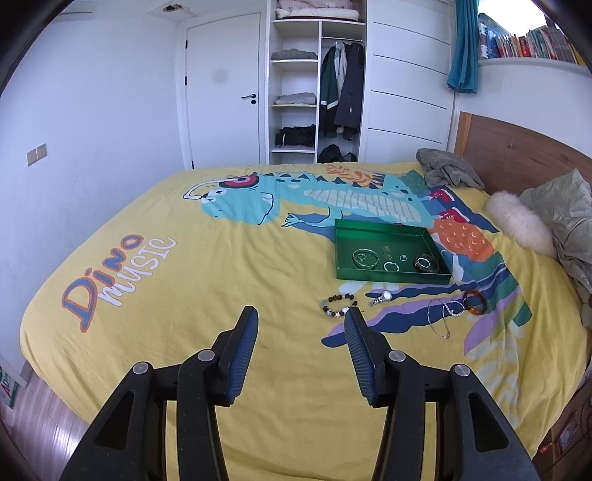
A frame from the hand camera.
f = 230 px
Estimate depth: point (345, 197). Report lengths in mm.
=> roughly 854mm
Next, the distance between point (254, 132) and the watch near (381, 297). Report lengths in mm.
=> roughly 2163mm
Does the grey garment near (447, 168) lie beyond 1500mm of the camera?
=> no
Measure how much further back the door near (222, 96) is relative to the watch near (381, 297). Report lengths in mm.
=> roughly 1363mm
